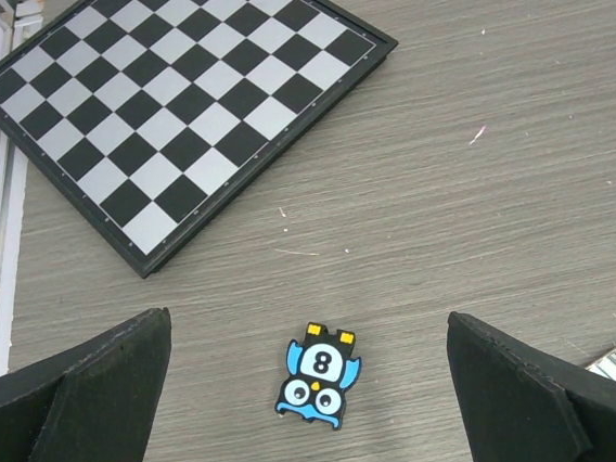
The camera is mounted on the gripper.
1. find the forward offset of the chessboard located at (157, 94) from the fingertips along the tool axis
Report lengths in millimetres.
324 mm.
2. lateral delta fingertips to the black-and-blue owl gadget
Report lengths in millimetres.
8 mm to the right.
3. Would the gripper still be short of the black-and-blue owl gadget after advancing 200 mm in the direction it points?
No.
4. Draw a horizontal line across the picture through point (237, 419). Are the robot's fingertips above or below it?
Above.
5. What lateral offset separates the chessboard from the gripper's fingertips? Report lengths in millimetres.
147 mm to the left.
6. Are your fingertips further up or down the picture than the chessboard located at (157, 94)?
Down.
